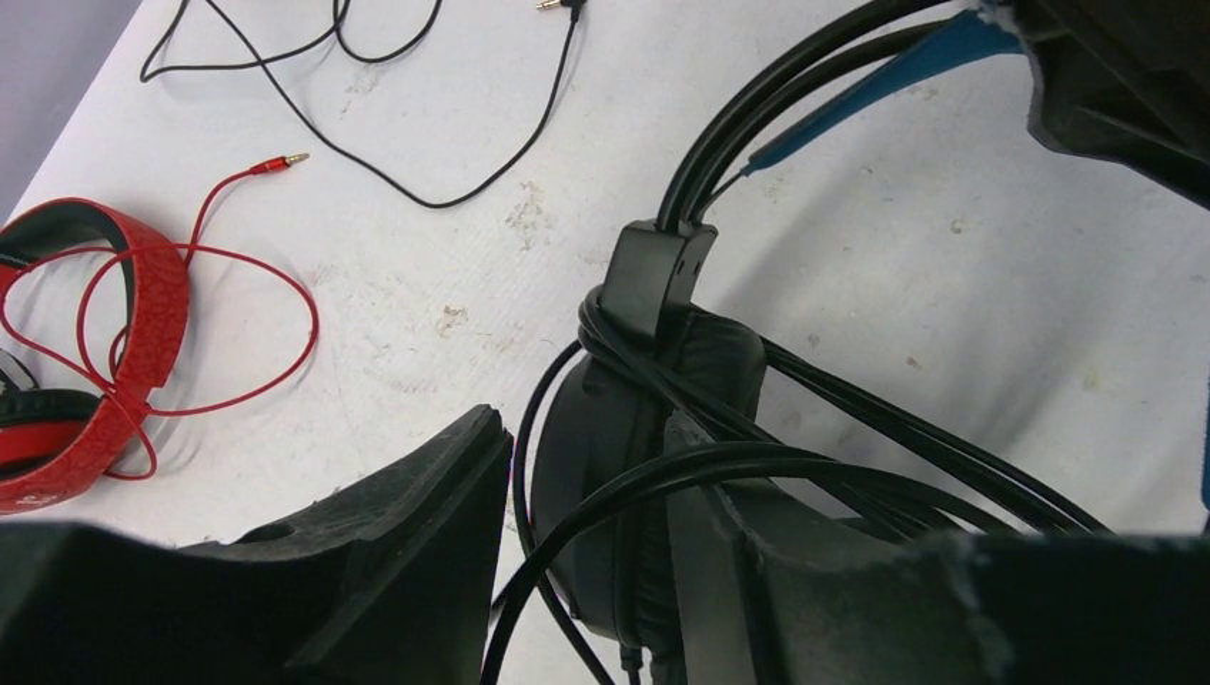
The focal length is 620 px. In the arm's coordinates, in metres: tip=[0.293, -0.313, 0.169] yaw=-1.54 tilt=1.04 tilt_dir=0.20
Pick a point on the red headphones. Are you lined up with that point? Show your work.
Red headphones: pixel (69, 428)
Going straight down, the gripper lands at: (603, 421)
Offset right in the image ≈ -0.352 m
Offset up in the image ≈ -0.003 m
Image right, in the arm's axes = (cos(yaw), sin(yaw)) = (cos(-1.54), sin(-1.54)) = (0.031, -1.000)
Image up, in the arm's axes = (-sin(yaw), cos(yaw)) = (1.000, 0.031)
Move = offset right × image right + offset up × image up = -0.352 × (0.031, -1.000) + (-0.003) × (1.000, 0.031) = (-0.014, 0.352) m
Target = tip + move = (0.293, -0.313) + (-0.014, 0.352) = (0.279, 0.039) m
Length of the move = √((-0.014)² + 0.352²) = 0.352 m
Lined up (within 0.02 m)? 0.352 ≥ 0.02, so no
